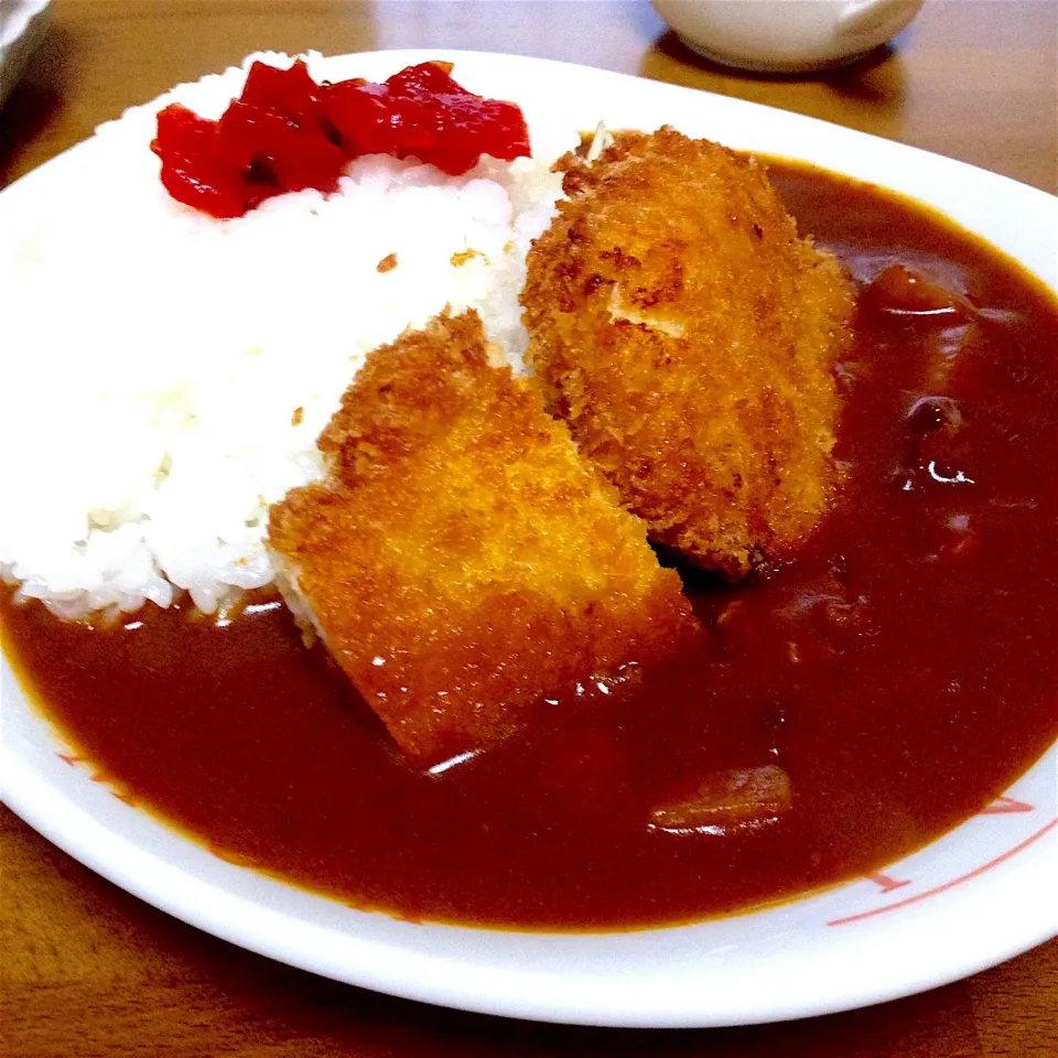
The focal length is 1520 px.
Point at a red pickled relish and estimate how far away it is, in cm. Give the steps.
Location: (326, 132)
Edges: (158, 155), (518, 109)
Span in pixels = √((518 − 158)² + (155 − 109)²) = 363 px
True span ≈ 8.1 cm
Depth = focal length × true span / span in pixels = 1520 × 8.1 / 363 = 33.9 cm
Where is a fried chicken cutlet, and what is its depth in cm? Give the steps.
Location: (690, 346)
Edges: (621, 135), (759, 561)
Span in pixels = √((759 − 621)² + (561 − 135)²) = 448 px
True span ≈ 8.2 cm
Depth = focal length × true span / span in pixels = 1520 × 8.2 / 448 = 27.8 cm
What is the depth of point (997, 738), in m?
0.25
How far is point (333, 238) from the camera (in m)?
0.33
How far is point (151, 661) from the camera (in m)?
0.27
